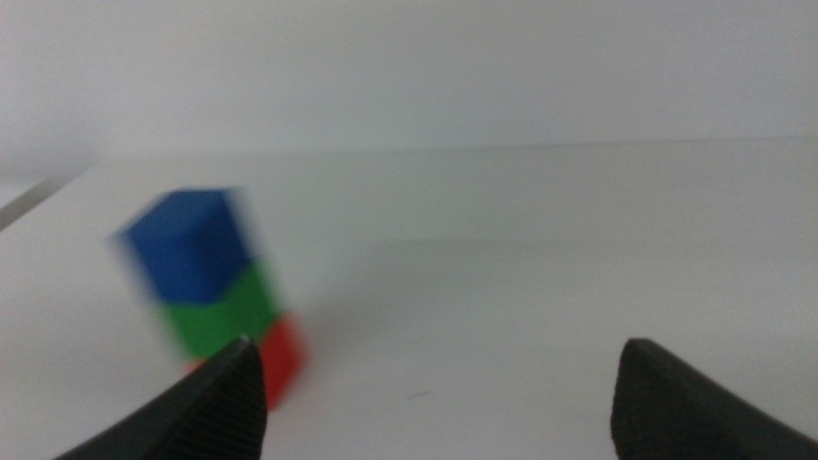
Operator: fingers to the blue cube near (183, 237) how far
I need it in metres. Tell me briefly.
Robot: From the fingertips, the distance to the blue cube near (183, 237) comes to 0.237 m.
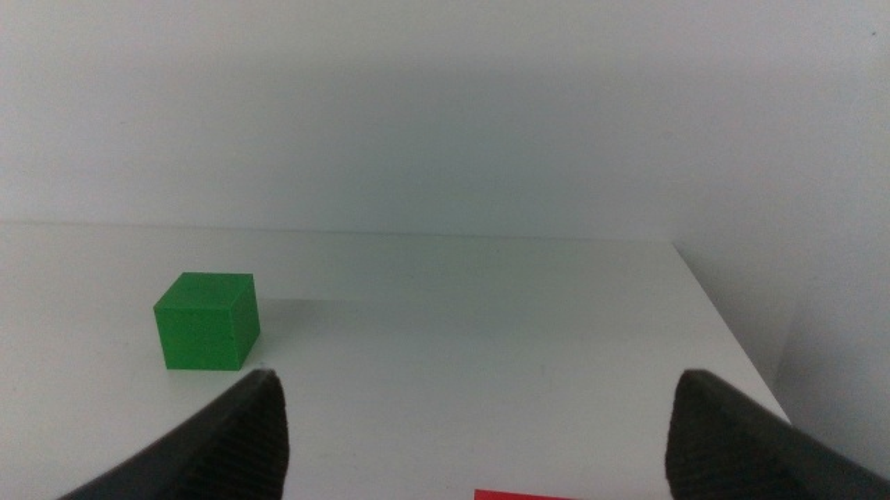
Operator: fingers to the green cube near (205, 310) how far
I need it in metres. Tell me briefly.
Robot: From the fingertips, the distance to the green cube near (205, 310) comes to 0.340 m.
